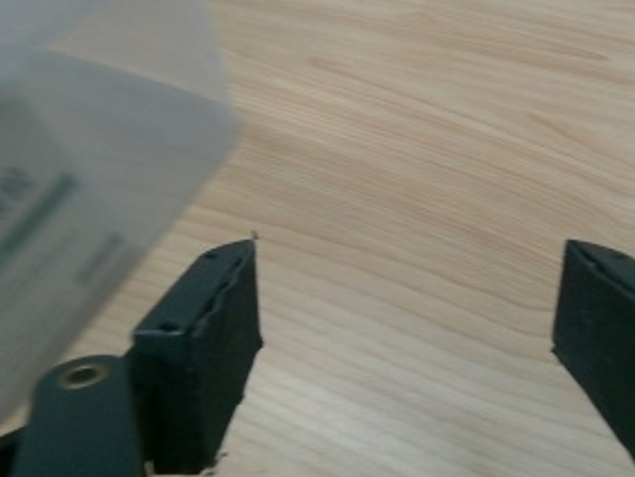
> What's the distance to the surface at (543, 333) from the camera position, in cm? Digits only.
16.1
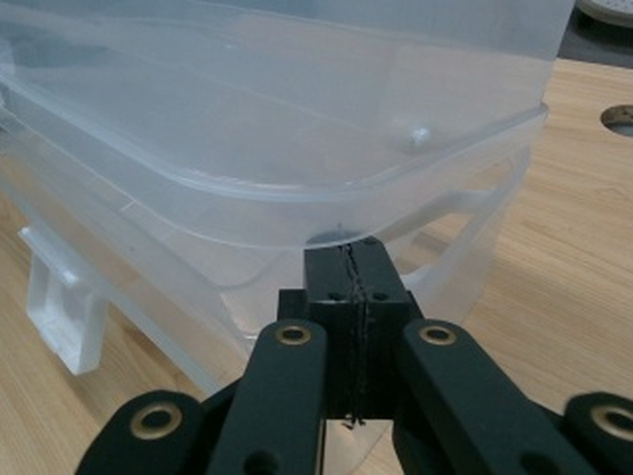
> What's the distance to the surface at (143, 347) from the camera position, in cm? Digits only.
27.8
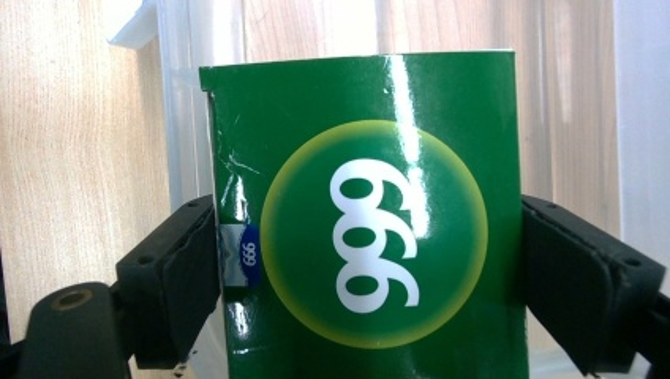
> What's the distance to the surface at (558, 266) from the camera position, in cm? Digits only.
7.3
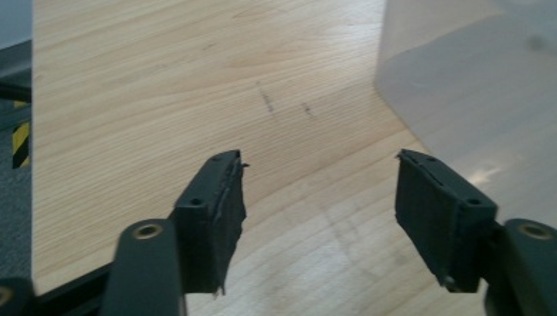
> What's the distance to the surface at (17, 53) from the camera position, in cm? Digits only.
119.5
